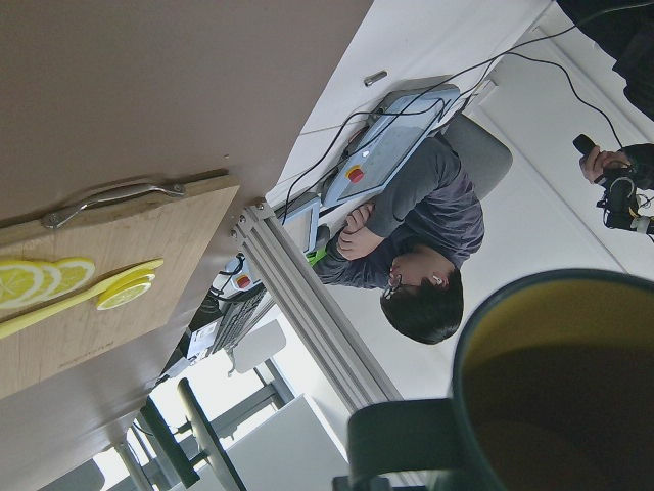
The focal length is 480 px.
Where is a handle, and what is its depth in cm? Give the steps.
Location: (399, 435)
Edge pixels: (348, 451), (455, 427)
Size in the image = sqrt((455 - 348)^2 + (451 - 427)^2) = 110 px
Physical size ≈ 2.7 cm
Depth = focal length * physical size / size in the image = 480 * 2.7 / 110 = 11.8 cm
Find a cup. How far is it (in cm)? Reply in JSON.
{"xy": [548, 408], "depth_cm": 16.7}
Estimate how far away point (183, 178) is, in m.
0.43
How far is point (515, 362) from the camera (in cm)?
15.4
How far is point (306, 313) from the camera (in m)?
0.53
